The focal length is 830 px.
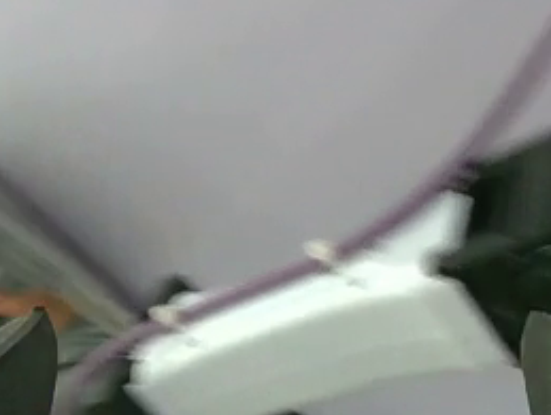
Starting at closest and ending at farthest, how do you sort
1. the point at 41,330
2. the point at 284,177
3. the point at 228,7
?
1. the point at 41,330
2. the point at 228,7
3. the point at 284,177

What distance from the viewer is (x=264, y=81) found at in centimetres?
63.4

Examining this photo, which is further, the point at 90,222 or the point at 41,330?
the point at 90,222

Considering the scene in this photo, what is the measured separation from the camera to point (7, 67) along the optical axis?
66.3 cm

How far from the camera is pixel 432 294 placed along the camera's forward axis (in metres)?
0.300

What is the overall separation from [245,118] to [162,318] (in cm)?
28.3

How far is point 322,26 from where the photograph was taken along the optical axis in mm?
608

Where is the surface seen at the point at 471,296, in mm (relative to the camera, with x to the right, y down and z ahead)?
(70, 32, 295)

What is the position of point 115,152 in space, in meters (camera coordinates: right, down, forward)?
(-0.130, -0.045, 0.684)

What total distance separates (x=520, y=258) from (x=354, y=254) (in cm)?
7.6

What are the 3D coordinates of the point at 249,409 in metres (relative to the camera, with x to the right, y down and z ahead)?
(-0.012, 0.094, 0.385)

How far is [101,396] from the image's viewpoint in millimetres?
390

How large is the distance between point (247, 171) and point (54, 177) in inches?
6.55

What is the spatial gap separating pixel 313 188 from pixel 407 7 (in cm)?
16.1

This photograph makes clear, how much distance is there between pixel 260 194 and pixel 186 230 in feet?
0.245

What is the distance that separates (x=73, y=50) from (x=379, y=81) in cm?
23.6

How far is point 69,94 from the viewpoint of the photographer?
66.5 cm

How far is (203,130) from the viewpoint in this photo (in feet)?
2.169

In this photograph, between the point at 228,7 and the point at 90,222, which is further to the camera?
the point at 90,222

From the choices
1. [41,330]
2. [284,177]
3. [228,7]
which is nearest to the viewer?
[41,330]

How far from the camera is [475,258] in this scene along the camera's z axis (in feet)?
0.941

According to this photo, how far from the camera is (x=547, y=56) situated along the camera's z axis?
1.939 feet

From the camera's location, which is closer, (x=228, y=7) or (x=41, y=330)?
(x=41, y=330)
